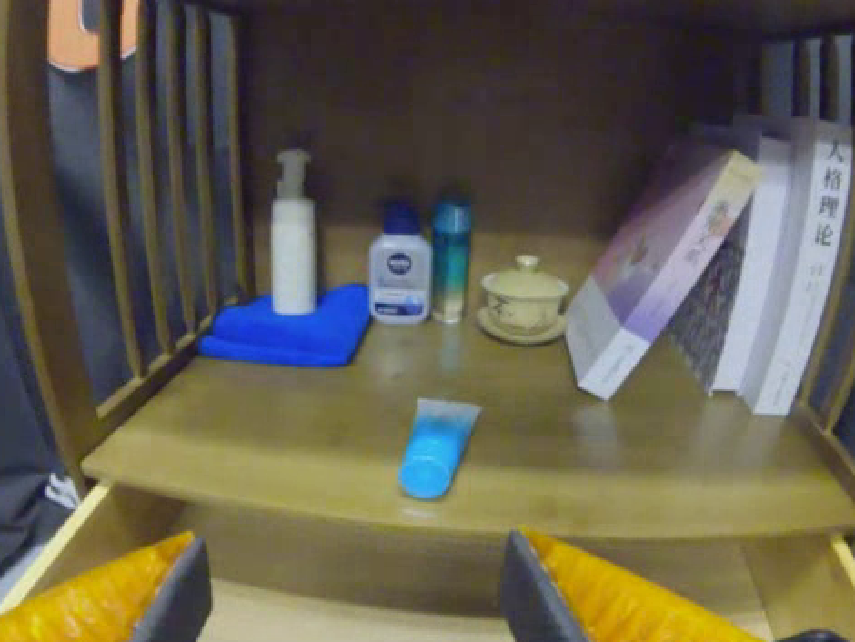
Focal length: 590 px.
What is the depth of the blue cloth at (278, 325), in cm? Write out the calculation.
Physical size ~ 14.5 cm
Edges: (213, 325), (366, 325)
Size in the image = 366 - 213 = 153 px
Distance from the camera = focal length * physical size / size in the image = 590 * 14.5 / 153 = 55.9 cm
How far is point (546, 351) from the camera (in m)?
0.541
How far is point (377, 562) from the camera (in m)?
0.418
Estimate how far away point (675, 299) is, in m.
0.399
